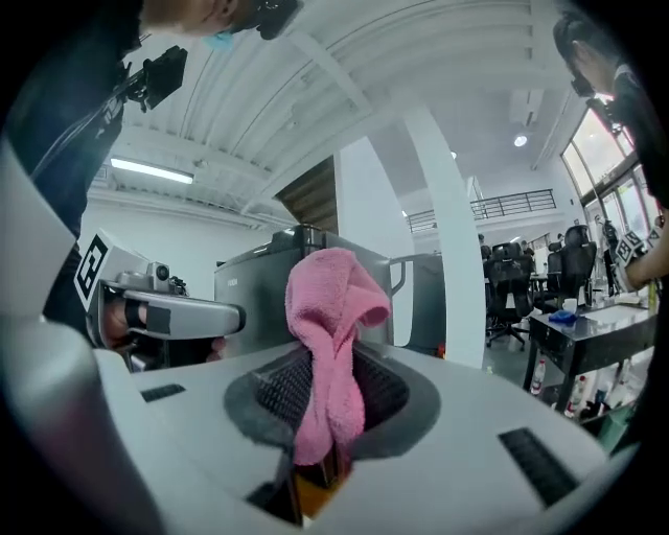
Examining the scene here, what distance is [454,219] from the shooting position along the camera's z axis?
0.730m

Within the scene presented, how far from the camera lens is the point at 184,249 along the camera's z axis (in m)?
2.388

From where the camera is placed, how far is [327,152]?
1.631 metres

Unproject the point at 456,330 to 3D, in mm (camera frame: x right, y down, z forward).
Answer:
(684, 361, 697)

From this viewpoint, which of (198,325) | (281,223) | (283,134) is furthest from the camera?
(281,223)

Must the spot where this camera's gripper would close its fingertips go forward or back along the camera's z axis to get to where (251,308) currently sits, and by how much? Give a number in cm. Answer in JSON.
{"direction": "forward", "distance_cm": 14.8}

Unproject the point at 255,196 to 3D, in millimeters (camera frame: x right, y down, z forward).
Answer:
(-1295, -1161, 2418)

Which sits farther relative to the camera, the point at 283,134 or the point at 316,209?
the point at 316,209

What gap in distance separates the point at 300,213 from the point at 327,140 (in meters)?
1.598

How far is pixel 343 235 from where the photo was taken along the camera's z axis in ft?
4.936

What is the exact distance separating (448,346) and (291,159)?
2.445m

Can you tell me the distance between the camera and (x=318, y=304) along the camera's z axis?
9.1 cm

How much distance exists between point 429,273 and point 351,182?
1.300m

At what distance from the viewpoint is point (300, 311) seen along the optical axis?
93 mm

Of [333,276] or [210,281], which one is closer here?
[333,276]

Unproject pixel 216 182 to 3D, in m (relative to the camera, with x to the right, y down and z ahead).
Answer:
(-1.937, -1.399, 2.140)

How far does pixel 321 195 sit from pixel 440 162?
6.470ft

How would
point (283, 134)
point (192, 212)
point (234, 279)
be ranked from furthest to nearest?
point (192, 212)
point (283, 134)
point (234, 279)

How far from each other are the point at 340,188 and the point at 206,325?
171.3 centimetres

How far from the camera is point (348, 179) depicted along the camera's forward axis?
1668 mm

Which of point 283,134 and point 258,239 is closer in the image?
point 283,134

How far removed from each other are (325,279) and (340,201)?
1.611 m

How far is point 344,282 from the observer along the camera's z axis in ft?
0.314

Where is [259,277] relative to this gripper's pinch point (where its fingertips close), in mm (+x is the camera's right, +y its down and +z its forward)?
(-112, -33, 140)

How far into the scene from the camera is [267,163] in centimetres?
200.3

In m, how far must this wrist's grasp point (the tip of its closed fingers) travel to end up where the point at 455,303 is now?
0.921

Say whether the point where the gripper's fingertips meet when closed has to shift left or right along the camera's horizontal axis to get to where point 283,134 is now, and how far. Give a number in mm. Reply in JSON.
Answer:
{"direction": "left", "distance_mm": 571}
